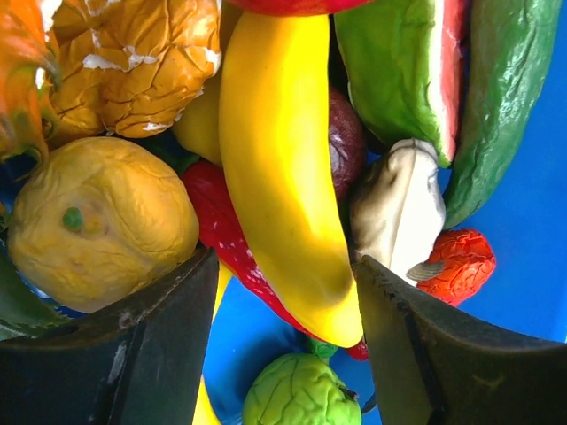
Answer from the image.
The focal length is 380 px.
**Point <399, 201> or point <503, 286>, which one's closer?
A. point <503, 286>
B. point <399, 201>**
B.

**Compared to point <138, 229>, how much farther from the lens is point <232, 367>?
A. 12 cm
B. 20 cm**
A.

**what depth is point <90, 196> at
A. 5 cm
B. 11 cm**
B.

**For this image, determine the depth of point <25, 212>.
A. 6 cm
B. 11 cm
C. 3 cm**
B.

